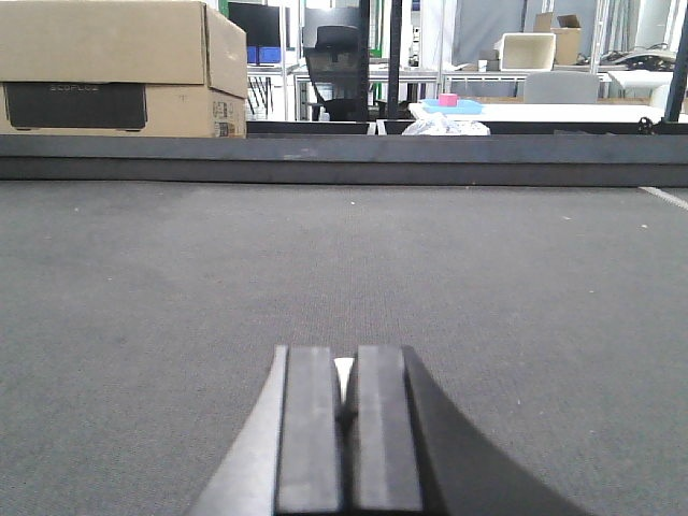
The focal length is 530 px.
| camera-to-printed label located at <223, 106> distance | 94.0 centimetres |
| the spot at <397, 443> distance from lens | 8.5 centimetres |
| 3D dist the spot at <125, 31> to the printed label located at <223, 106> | 18.8 centimetres |
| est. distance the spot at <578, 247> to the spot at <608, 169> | 32.2 centimetres |
